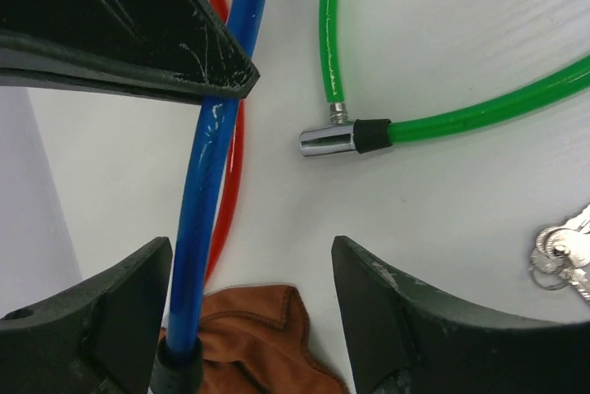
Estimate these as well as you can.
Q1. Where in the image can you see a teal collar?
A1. teal collar not visible

